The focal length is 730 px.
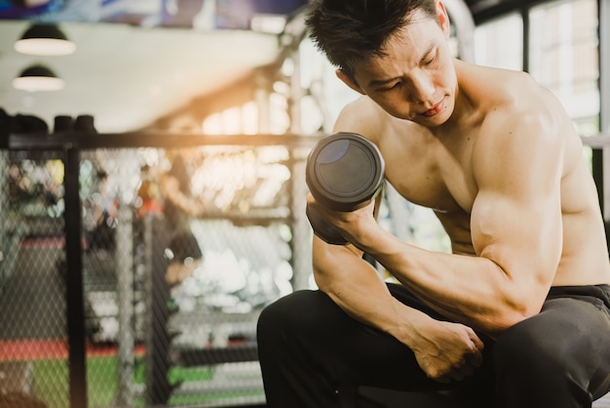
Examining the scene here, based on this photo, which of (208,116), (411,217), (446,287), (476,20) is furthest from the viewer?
(208,116)

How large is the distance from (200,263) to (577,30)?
4.08 meters

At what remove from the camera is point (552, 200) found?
4.15 feet

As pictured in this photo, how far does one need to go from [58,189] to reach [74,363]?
0.56m

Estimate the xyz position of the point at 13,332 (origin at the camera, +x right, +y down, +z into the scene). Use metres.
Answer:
(-0.96, 0.42, 2.40)

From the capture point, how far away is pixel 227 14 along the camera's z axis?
573cm

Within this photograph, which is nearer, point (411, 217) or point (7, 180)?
point (7, 180)

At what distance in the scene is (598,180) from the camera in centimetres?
255

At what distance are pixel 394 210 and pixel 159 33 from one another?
22.6 ft

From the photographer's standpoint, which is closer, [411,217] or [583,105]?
[411,217]

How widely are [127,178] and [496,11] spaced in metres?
4.42

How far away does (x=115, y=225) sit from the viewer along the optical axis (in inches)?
120

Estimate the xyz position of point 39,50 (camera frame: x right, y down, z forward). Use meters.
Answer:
(-2.10, -1.21, 5.76)

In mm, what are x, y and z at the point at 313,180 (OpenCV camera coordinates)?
(13, -39, 1187)

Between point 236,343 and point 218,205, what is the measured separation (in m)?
0.63

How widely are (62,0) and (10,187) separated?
422cm

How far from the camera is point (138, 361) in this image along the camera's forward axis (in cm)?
333

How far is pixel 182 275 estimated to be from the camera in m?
3.15

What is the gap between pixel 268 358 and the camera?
1.54 meters

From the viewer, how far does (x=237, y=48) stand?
29.0 feet

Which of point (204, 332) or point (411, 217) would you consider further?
point (411, 217)

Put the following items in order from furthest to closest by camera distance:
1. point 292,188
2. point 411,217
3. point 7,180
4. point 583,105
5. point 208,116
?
1. point 208,116
2. point 583,105
3. point 411,217
4. point 292,188
5. point 7,180

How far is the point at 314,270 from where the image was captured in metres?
1.58
